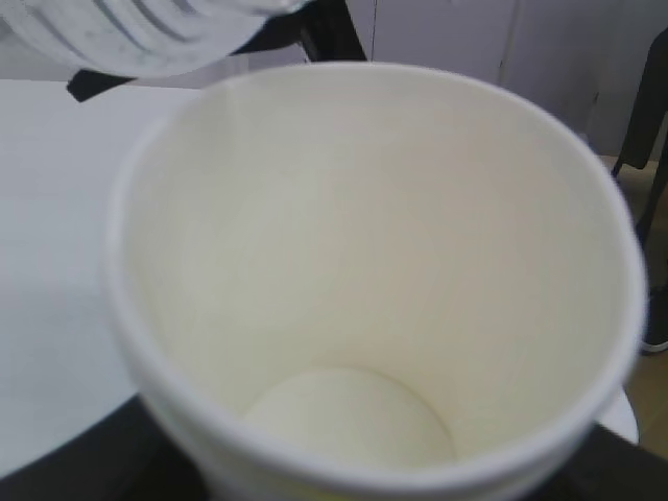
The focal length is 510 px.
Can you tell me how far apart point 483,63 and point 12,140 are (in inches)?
48.80

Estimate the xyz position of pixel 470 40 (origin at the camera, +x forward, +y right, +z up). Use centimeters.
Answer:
(136.7, 36.0, 51.2)

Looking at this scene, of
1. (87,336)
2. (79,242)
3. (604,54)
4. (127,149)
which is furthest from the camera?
(604,54)

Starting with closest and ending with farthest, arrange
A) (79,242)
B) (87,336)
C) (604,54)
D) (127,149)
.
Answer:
(87,336) < (79,242) < (127,149) < (604,54)

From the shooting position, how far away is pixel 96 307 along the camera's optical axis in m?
0.303

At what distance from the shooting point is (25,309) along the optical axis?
29.9cm

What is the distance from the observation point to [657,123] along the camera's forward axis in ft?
3.380

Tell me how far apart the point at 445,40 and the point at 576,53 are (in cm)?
37.4

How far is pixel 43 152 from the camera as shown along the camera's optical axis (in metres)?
0.449

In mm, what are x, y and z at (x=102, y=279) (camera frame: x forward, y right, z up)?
(323, -145, -29)

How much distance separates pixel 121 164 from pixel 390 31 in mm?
1060

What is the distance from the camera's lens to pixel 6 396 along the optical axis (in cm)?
25.2

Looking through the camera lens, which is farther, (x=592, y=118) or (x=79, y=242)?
(x=592, y=118)

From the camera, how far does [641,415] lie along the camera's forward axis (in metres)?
1.077

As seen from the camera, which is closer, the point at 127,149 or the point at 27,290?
the point at 27,290

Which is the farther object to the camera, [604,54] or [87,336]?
[604,54]

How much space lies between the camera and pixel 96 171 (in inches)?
16.87

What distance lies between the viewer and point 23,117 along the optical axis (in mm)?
503

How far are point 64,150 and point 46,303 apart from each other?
0.200 metres

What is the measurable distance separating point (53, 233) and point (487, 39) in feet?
4.207

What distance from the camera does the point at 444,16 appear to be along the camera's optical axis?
1.318m

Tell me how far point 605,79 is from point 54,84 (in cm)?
143.7

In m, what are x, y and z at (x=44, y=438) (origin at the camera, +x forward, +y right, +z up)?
(0.234, -0.131, -0.093)
